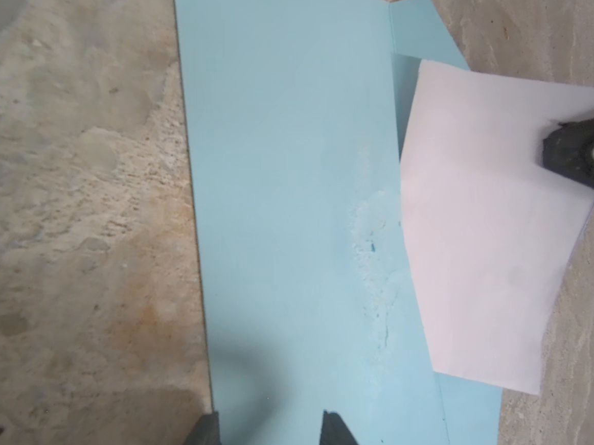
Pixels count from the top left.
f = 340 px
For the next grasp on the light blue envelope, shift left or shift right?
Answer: Right
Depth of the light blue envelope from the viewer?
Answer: 0.132 metres
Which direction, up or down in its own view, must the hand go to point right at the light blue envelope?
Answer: Up
